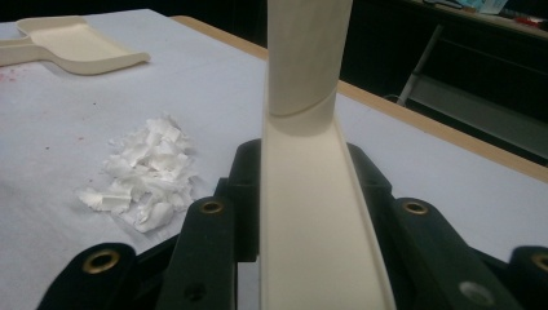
Operator: Distance of the surface at [323, 283] from the lens in centimetres?
Robot: 6.1
Operator: What's the depth to the surface at [142, 58] in centimetres?
Robot: 38.8
Operator: Distance between the surface at [142, 58] and the surface at [16, 168] please
(Unit: centimetres)
Robot: 22.2
Operator: Which would the camera see as farther away: the surface at [380, 218] or the surface at [495, 222]?
Robot: surface at [495, 222]
